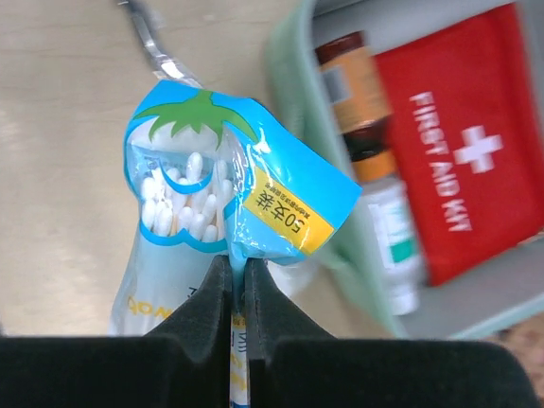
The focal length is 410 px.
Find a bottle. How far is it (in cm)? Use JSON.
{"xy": [384, 202], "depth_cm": 28.7}
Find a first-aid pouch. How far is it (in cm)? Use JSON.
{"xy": [465, 138], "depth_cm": 31.9}
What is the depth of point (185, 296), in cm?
15.1
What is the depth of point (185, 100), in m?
0.14
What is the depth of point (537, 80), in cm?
33.9
